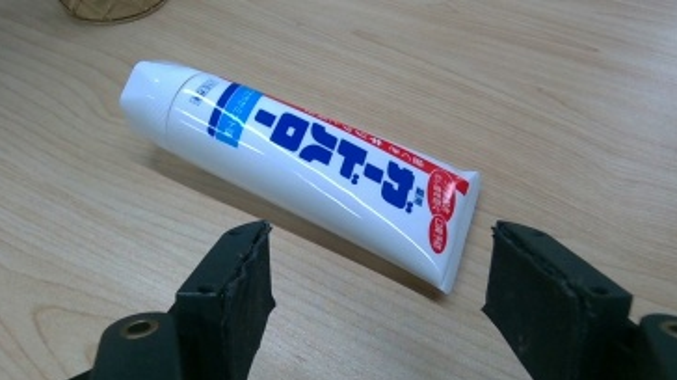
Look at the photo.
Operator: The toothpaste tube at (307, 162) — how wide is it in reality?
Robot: 40 millimetres
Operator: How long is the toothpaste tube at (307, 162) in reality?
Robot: I'd guess 154 millimetres.
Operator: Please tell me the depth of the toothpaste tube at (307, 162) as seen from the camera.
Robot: It's roughly 156 millimetres from the lens.
